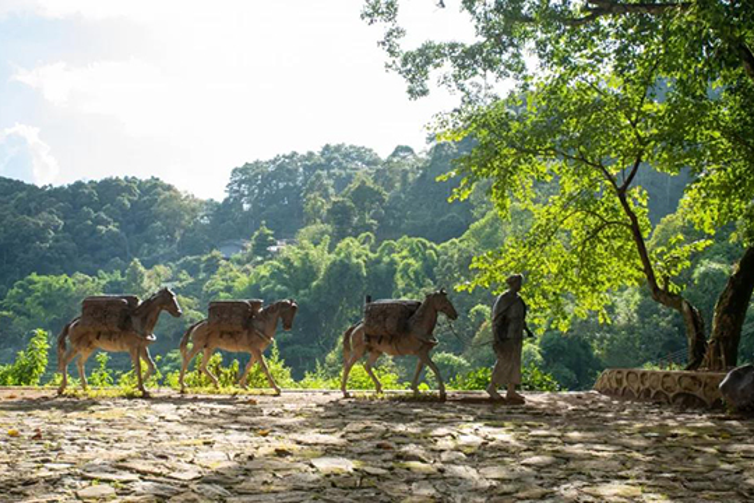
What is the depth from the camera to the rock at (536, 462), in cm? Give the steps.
Edge pixels: (520, 461), (556, 461)
Actual span parallel to the image plane ~ 31.5 cm
Span in pixels = 556 - 520 = 36 px
Focal length ~ 770 px
Depth = focal length * actual span / span in pixels = 770 * 31.5 / 36 = 673.8 cm
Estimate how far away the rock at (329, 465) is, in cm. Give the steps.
Edge pixels: (310, 464), (353, 464)
Actual span parallel to the image plane ~ 36.2 cm
Span in pixels = 353 - 310 = 43 px
Depth = focal length * actual span / span in pixels = 770 * 36.2 / 43 = 648.2 cm
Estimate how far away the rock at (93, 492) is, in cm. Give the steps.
Edge pixels: (75, 493), (115, 490)
Actual span parallel to the image plane ~ 27.5 cm
Span in pixels = sqrt((115 - 75)**2 + (493 - 490)**2) = 40 px
Depth = focal length * actual span / span in pixels = 770 * 27.5 / 40 = 529.4 cm
